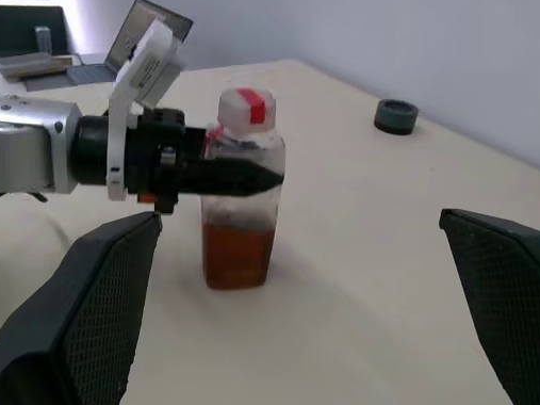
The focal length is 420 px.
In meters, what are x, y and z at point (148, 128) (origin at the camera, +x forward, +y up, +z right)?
(0.281, 0.050, -0.082)

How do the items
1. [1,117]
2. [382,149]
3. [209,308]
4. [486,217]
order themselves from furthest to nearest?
1. [382,149]
2. [209,308]
3. [1,117]
4. [486,217]

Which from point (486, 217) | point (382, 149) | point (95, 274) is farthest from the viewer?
point (382, 149)

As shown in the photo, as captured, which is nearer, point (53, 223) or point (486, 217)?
point (486, 217)

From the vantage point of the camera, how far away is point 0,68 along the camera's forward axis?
0.96m

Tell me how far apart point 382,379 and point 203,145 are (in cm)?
21.2

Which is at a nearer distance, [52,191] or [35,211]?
[52,191]

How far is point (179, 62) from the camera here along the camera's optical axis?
0.895ft

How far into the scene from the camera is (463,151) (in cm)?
67.5

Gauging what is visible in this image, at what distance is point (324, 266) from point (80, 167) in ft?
0.76

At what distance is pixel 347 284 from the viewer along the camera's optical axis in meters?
0.39

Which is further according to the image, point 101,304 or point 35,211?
point 35,211

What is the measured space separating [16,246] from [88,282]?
370 millimetres

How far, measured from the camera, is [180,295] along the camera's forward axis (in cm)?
34.9

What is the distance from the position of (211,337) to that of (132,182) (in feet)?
0.43

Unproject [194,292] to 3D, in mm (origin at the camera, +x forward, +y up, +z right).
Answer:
(354, -75, -64)

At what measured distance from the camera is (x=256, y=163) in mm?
292

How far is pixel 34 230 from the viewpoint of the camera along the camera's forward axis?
39.5 centimetres

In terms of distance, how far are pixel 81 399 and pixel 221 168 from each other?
0.23 m

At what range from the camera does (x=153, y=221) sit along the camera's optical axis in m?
0.10

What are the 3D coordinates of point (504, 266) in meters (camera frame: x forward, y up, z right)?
(0.080, -0.012, 0.044)

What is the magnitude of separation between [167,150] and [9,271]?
19.1 cm

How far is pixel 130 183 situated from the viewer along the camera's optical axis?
0.29m
